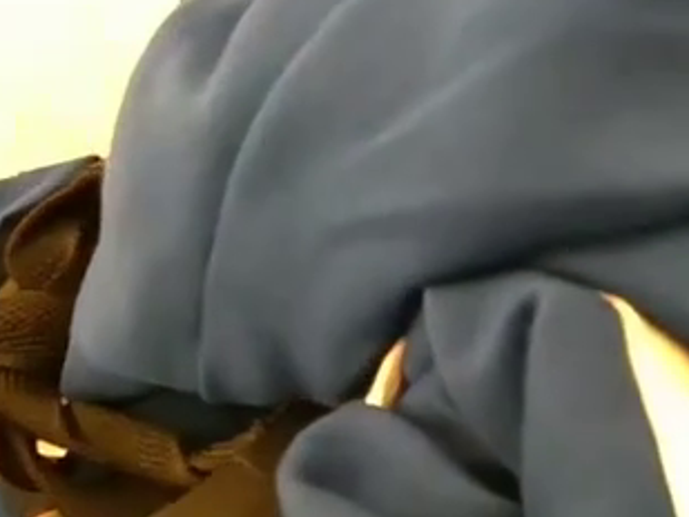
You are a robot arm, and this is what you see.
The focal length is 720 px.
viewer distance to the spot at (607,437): 6.7 centimetres
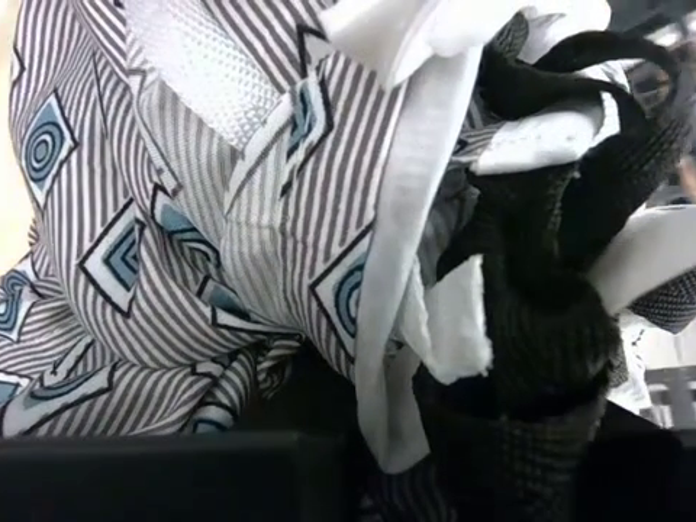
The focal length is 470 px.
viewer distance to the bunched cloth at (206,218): 10.2 centimetres
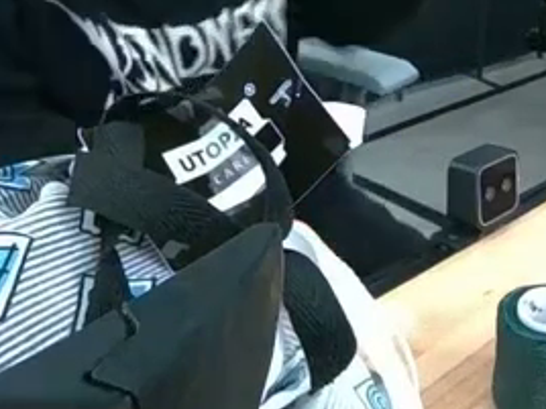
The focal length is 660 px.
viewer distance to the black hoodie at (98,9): 57.2 centimetres
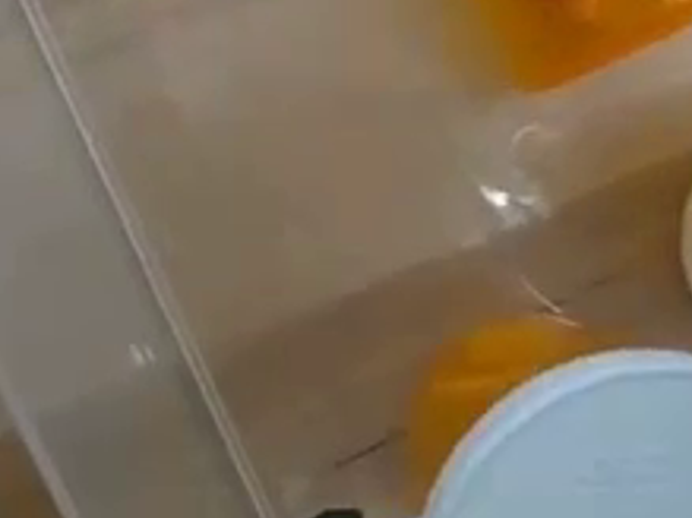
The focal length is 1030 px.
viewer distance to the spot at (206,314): 16.5 centimetres
